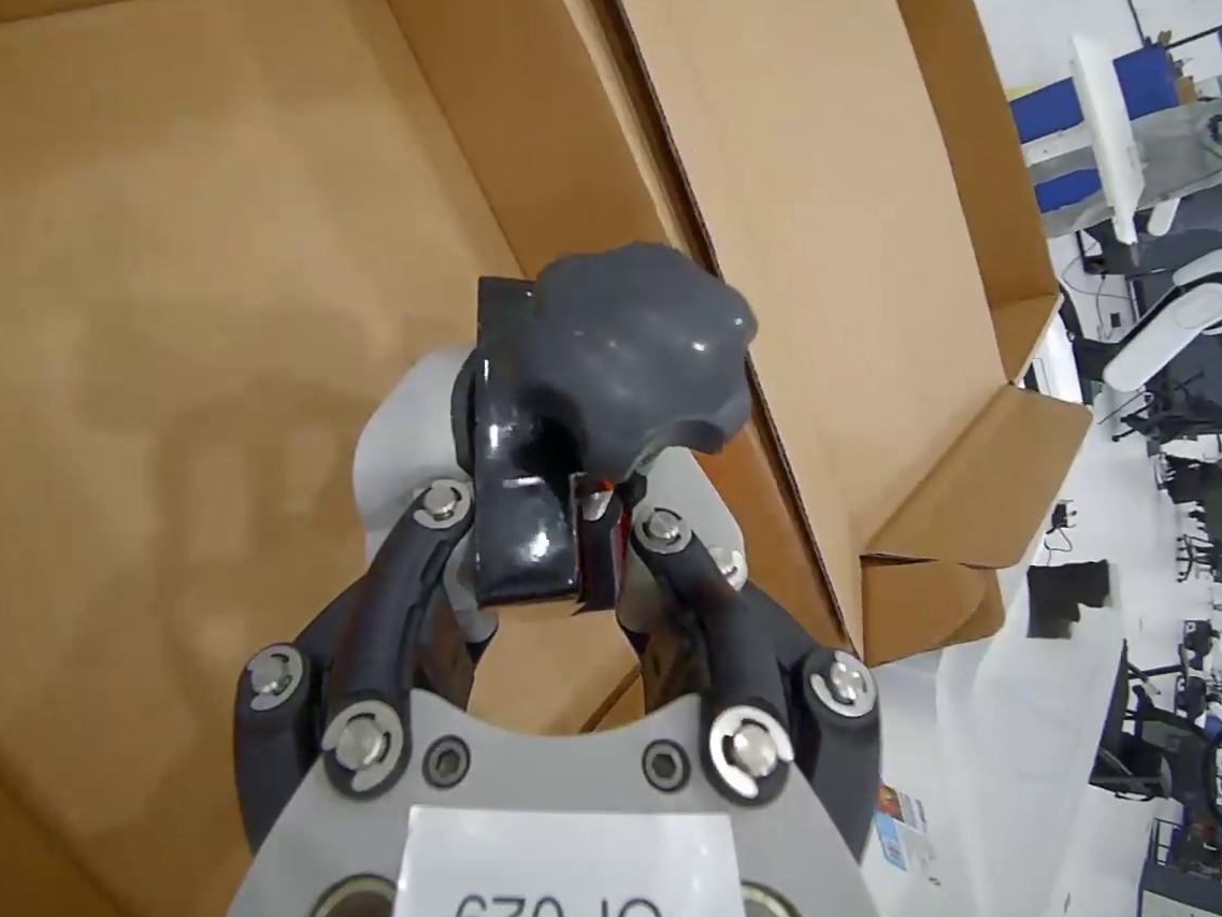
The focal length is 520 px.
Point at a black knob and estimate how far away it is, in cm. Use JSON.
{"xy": [635, 347], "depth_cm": 6.8}
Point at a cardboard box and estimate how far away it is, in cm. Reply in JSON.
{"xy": [229, 108], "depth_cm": 15.1}
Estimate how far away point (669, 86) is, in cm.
16.1
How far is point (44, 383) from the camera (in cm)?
12.2
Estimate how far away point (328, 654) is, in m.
0.077
